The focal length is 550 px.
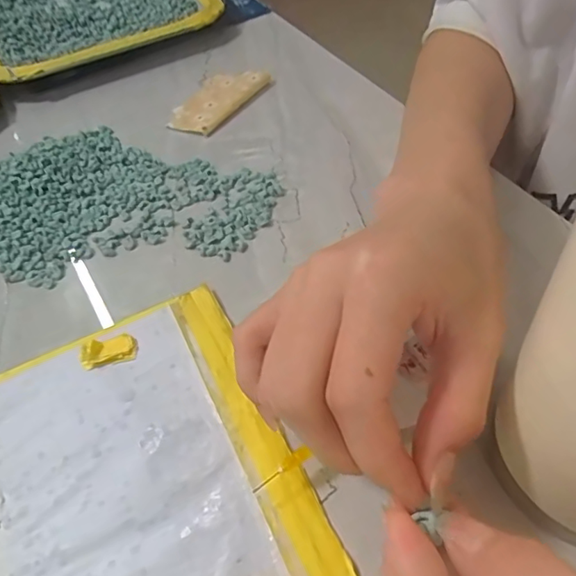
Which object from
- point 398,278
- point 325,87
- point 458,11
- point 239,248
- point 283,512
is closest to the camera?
point 398,278

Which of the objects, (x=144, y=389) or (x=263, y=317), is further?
(x=144, y=389)

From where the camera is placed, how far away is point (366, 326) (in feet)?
0.509

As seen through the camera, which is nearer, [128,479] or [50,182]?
[128,479]

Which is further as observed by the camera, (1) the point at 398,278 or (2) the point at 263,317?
(2) the point at 263,317

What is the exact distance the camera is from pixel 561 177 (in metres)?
0.294

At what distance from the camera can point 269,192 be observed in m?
0.311

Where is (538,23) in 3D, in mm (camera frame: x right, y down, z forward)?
(134, -142, 288)

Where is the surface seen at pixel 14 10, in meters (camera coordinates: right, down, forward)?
(-0.237, -0.241, 0.456)

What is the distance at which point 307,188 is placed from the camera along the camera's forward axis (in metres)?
0.315

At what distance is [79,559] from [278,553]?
71 mm

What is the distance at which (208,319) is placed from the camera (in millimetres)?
257

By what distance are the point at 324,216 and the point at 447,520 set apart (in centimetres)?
17.7

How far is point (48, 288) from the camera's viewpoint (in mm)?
279

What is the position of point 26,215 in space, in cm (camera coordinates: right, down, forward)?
(-14.8, -4.1, 30.3)

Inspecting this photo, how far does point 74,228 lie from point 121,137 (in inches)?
3.26

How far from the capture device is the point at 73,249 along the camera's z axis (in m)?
0.292

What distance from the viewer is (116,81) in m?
0.398

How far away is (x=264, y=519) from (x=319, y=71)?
0.297m

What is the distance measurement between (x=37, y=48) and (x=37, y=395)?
0.306m

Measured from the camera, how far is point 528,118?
0.319m

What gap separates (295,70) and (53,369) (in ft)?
0.860

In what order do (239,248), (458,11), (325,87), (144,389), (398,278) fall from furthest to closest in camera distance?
(325,87)
(458,11)
(239,248)
(144,389)
(398,278)
